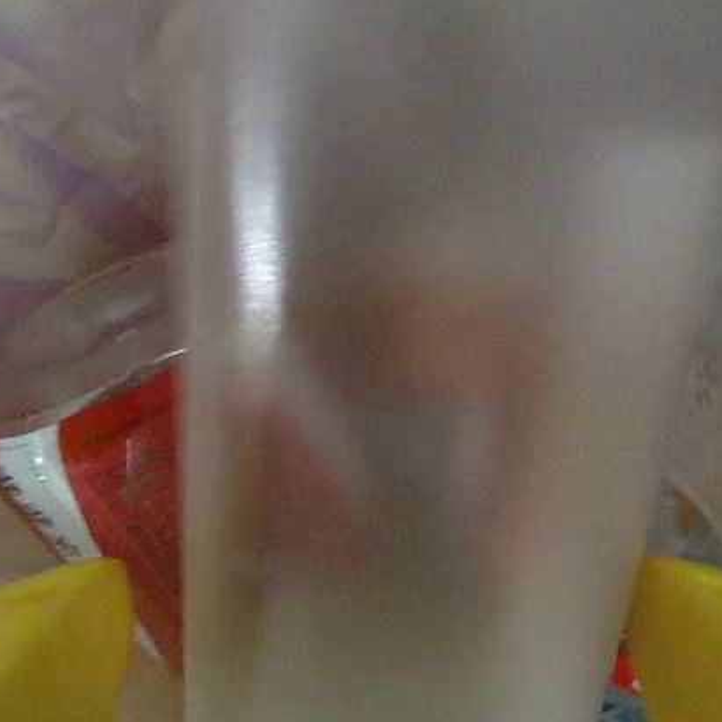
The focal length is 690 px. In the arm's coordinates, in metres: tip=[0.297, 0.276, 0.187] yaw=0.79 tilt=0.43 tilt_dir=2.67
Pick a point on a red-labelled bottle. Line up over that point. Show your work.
Red-labelled bottle: pixel (102, 473)
Going straight down, the gripper lands at: (378, 593)
Gap right in the picture ≈ -0.048 m
Gap up in the picture ≈ 0.012 m
Picture right, in the arm's axes = (cos(yaw), sin(yaw)) = (cos(0.79), sin(0.79)) = (0.704, 0.710)
Picture up, in the arm's axes = (-sin(yaw), cos(yaw)) = (-0.710, 0.704)
Move = gap right * picture right + gap up * picture up = -0.048 * (0.704, 0.710) + 0.012 * (-0.710, 0.704) = (-0.042, -0.026) m
Goal = tip + move = (0.297, 0.276) + (-0.042, -0.026) = (0.255, 0.250) m
Length of the move = sqrt((-0.042)^2 + (-0.026)^2) = 0.049 m
Lined up before the move (within 0.02 m)? 0.049 >= 0.02, so no
